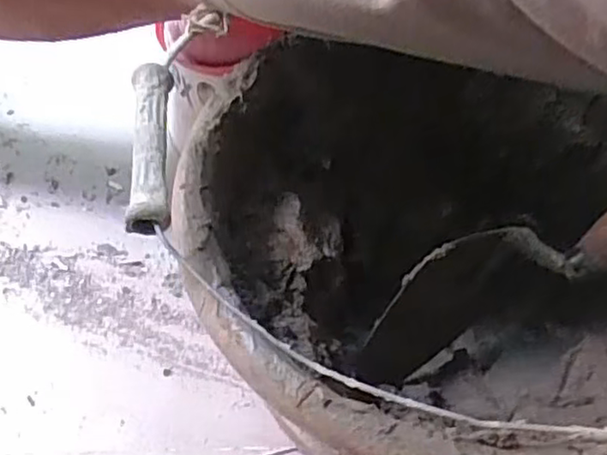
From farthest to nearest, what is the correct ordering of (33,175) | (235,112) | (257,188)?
(33,175)
(257,188)
(235,112)

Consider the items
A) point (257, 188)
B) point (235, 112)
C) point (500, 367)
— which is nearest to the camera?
point (235, 112)

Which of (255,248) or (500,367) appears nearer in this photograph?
(255,248)

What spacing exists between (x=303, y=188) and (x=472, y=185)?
4.48 inches

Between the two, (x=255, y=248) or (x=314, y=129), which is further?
(x=314, y=129)

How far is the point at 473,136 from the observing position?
43.4cm

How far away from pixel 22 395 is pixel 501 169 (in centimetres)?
34.5

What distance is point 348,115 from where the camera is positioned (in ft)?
1.31

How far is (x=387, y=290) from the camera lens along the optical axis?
0.46m

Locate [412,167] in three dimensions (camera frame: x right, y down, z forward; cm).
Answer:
(6.5, -3.5, 43.5)

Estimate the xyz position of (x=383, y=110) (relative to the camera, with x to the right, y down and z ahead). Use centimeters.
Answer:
(4.4, -6.7, 40.7)

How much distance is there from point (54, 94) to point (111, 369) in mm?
249

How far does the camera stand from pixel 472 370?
46.0 centimetres

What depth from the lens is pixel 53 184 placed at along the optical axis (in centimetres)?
51.2

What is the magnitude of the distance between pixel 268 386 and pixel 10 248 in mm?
303

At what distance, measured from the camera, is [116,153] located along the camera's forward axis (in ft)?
1.75

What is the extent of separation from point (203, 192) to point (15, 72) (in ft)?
1.11

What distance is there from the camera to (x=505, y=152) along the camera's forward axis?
1.451ft

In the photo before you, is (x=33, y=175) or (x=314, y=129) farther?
(x=33, y=175)

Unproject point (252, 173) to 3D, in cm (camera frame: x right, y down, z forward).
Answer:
(-2.9, -2.8, 36.1)

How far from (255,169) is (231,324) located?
12.0 cm

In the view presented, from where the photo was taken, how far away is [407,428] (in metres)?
0.25

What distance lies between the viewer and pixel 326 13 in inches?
10.61
